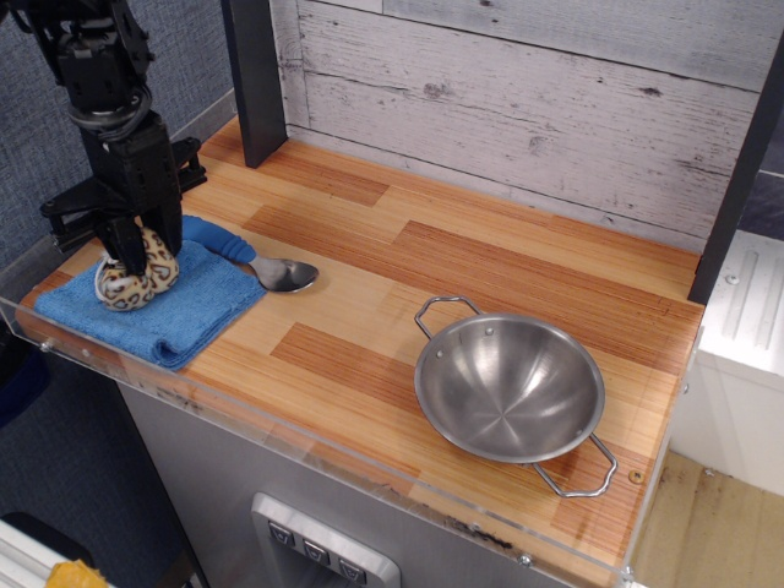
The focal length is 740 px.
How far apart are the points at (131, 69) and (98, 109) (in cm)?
2.9
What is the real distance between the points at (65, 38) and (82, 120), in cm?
4.2
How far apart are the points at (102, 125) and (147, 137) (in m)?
0.024
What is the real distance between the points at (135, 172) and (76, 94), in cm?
4.9
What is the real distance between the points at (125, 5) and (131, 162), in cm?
7.8
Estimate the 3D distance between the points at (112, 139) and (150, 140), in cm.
1.9
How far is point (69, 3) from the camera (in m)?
0.328
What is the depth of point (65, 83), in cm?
38.7
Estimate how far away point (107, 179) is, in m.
0.421
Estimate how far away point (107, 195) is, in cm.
41.9
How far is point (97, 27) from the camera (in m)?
0.396
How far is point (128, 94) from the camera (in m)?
0.401
